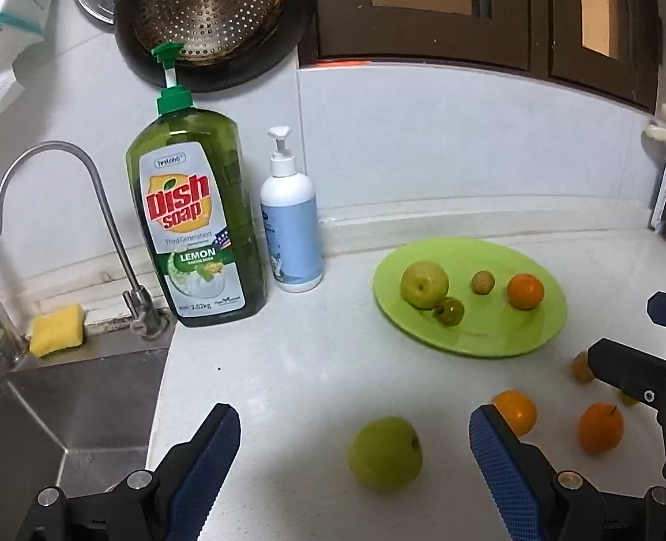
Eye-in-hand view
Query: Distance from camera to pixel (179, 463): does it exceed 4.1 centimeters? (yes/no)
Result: yes
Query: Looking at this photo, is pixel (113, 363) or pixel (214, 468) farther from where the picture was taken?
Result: pixel (113, 363)
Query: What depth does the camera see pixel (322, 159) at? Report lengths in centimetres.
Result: ~43.3 centimeters
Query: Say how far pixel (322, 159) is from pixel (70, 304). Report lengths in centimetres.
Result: ~42.9 centimeters
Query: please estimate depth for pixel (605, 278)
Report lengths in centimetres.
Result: ~39.9 centimeters
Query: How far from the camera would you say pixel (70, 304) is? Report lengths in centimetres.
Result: ~43.4 centimeters
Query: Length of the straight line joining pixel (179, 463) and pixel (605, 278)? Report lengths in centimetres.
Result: ~53.8 centimeters
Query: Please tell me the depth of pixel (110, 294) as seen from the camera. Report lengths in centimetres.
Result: ~44.0 centimeters
